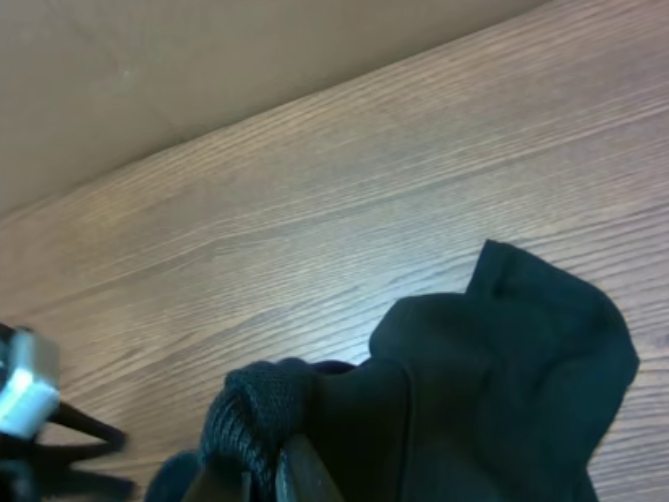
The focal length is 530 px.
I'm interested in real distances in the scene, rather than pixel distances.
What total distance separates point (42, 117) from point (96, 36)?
0.444 ft

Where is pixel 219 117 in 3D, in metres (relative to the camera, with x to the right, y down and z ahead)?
(-0.148, -0.171, 0.660)

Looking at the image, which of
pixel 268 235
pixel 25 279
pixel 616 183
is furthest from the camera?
pixel 25 279

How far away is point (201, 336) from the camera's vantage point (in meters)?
0.58

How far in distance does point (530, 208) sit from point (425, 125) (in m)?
0.15

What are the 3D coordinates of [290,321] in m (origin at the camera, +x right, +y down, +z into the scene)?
(-0.049, 0.076, 0.564)

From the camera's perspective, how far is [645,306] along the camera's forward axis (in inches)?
19.76

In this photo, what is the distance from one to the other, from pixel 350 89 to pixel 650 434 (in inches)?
18.10

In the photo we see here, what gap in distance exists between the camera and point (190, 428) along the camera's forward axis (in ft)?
1.79

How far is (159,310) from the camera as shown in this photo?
60.2 centimetres

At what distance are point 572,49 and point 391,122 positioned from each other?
0.665ft

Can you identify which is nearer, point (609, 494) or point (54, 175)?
point (609, 494)

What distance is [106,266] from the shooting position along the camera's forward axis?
2.099 ft

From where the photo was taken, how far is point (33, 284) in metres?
0.66

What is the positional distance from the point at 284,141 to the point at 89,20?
25.6cm

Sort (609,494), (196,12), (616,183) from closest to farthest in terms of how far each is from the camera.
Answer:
1. (609,494)
2. (196,12)
3. (616,183)

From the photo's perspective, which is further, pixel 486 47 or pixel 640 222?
pixel 486 47

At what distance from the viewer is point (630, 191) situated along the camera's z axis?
539 millimetres

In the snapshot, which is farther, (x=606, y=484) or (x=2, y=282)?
(x=2, y=282)

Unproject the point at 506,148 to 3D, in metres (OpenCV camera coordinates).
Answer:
(0.177, -0.108, 0.581)

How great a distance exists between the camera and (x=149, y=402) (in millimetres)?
565

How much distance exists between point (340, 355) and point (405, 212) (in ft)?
0.55

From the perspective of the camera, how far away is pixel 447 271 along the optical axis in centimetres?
54.9
